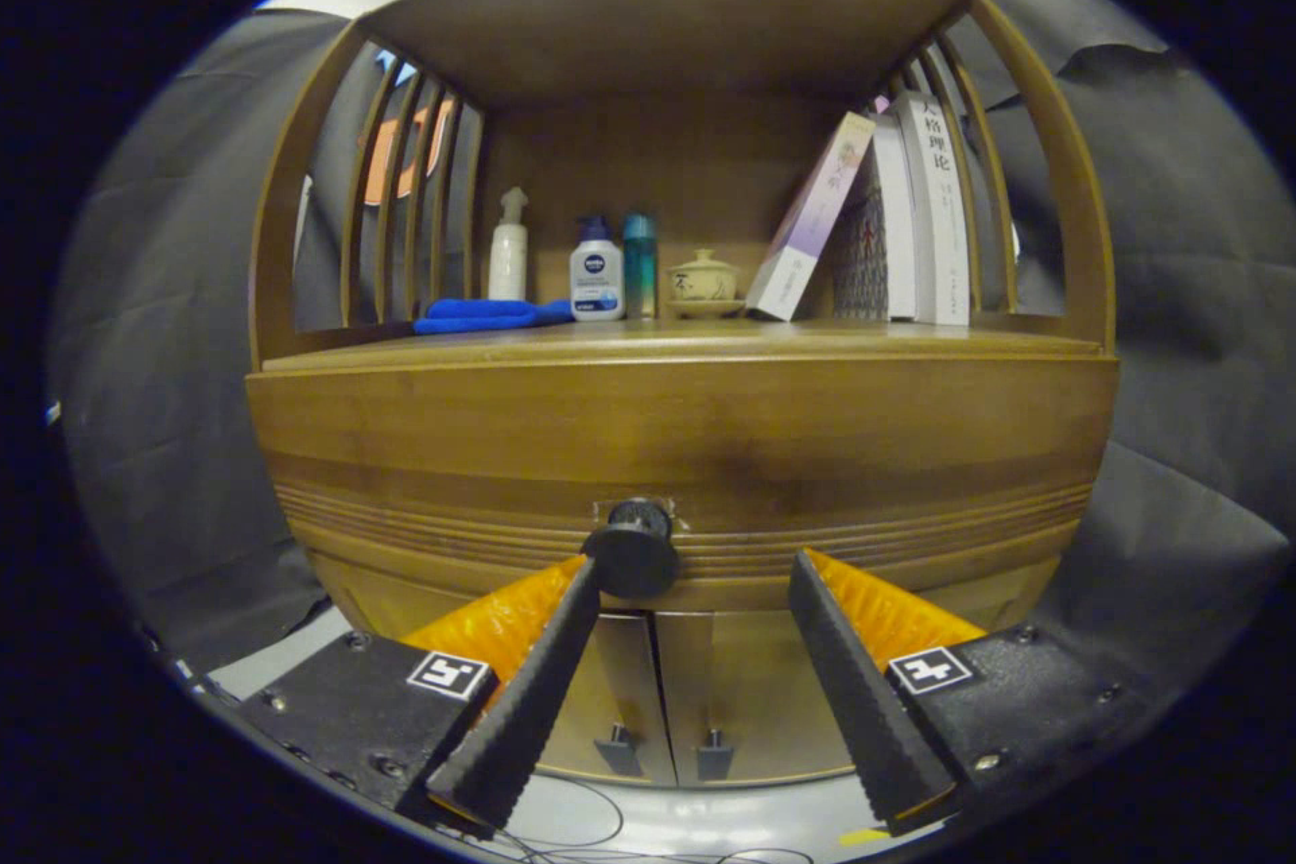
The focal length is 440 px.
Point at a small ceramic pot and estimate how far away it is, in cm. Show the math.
Pixel: (703, 279)
Edges: (668, 275), (738, 273)
Apparent size = √((738 - 668)² + (275 - 273)²) = 70 px
Physical size ≈ 7.0 cm
Distance = focal length · physical size / apparent size = 440 · 7.0 / 70 = 44.0 cm
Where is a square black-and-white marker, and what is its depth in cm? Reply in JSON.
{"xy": [451, 674], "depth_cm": 5.7}
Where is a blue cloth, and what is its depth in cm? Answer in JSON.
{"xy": [458, 313], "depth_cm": 35.8}
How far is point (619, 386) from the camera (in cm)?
16.4
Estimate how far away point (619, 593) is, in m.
0.147
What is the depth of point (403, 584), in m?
0.186
